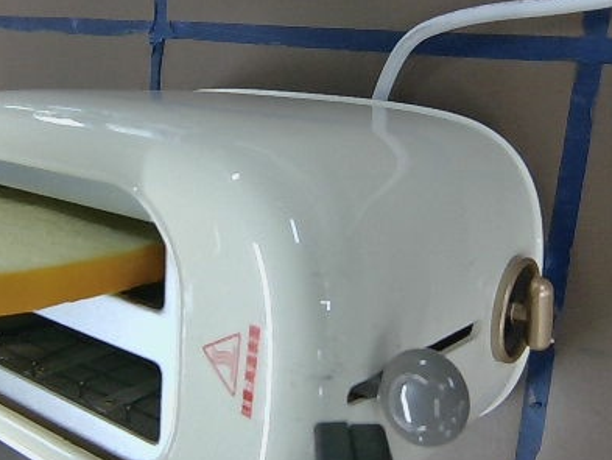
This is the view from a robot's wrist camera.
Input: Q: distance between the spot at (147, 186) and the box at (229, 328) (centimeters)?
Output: no box in view
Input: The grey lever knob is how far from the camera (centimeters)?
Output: 17.8
